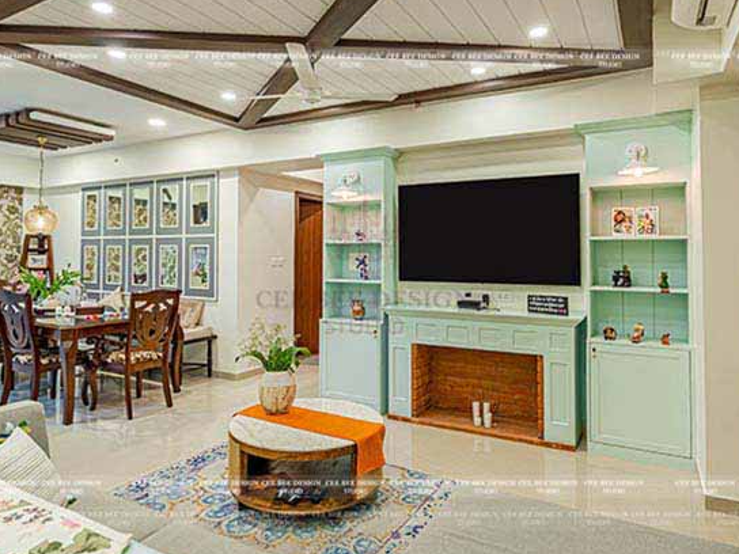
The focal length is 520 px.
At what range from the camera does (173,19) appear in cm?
302

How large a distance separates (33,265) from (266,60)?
5897mm

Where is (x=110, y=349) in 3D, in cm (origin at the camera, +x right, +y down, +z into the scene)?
(-242, 67, 485)

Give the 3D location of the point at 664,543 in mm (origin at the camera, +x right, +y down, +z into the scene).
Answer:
(940, 848, 1697)

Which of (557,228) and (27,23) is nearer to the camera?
(27,23)

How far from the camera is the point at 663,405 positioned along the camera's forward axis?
3522 millimetres

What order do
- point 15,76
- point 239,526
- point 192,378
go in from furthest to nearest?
point 192,378
point 15,76
point 239,526

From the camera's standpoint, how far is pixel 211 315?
6.08 metres

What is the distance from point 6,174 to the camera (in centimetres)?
706

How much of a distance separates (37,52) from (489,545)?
4035 millimetres

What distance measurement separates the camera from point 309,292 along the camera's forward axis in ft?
24.1

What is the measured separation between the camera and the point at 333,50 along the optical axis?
3410 mm

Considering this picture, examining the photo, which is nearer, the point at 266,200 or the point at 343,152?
the point at 343,152

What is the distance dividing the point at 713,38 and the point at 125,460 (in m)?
4.32

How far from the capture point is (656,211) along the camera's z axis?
12.3 ft

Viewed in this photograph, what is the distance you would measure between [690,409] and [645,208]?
1.42 meters

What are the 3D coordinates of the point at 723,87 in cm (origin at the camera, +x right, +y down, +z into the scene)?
(197, -106, 287)

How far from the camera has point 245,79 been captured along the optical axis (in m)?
4.08

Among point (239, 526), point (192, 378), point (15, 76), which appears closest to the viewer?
point (239, 526)

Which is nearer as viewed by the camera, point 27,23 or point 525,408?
point 27,23

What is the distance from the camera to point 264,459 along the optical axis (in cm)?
299

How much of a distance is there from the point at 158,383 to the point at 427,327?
3164 mm

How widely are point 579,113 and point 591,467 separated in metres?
2.49
